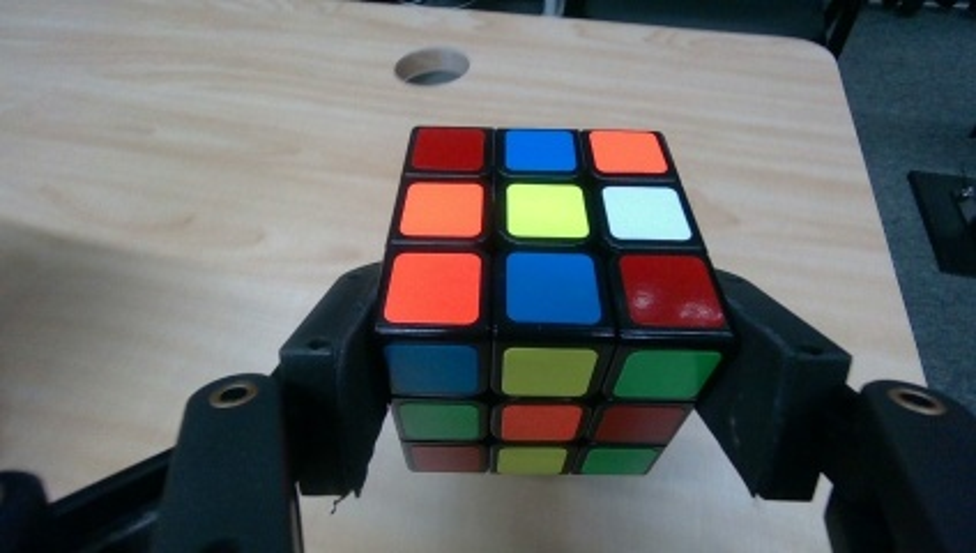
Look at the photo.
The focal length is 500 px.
Query: I'd like to know the width of the cube. Use mm.
Result: Best guess: 52 mm.
Query: How far does the cube lie from the point of view of this shot, in mm?
Result: Approximately 77 mm.
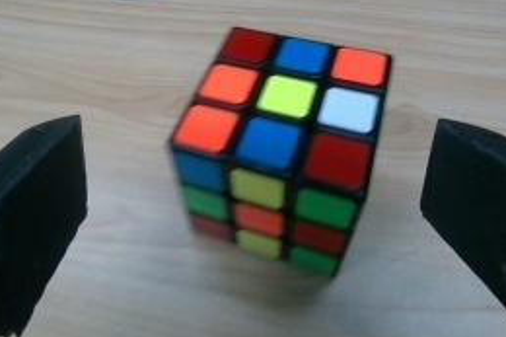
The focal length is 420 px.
Query: How far does the cube lie from the point of view of this shot, in mm?
Result: Approximately 114 mm.
